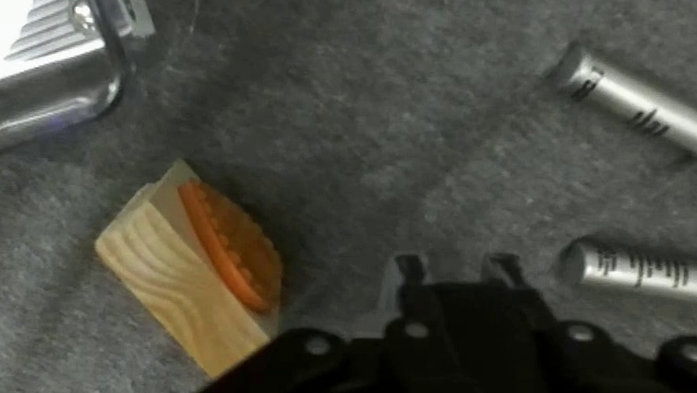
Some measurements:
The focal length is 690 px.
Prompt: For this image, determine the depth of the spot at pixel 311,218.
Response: From the viewpoint of this photo, the spot at pixel 311,218 is 22.6 cm away.

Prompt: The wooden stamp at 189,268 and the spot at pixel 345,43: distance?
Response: The distance separating the wooden stamp at 189,268 and the spot at pixel 345,43 is roughly 8.3 cm.

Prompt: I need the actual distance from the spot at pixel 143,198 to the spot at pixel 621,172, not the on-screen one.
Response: The straight-line distance between the spot at pixel 143,198 and the spot at pixel 621,172 is 15.0 cm.

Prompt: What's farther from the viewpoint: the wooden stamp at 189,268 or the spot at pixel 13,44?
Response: Of the wooden stamp at 189,268 and the spot at pixel 13,44, the one with the larger depth is the spot at pixel 13,44.

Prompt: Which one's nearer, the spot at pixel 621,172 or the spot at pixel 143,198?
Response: Of the spot at pixel 621,172 and the spot at pixel 143,198, the camera is closer to the spot at pixel 143,198.

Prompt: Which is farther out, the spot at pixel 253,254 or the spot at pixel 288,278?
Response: Of the spot at pixel 253,254 and the spot at pixel 288,278, the one with the larger depth is the spot at pixel 288,278.

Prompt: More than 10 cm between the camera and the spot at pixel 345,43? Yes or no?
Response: yes

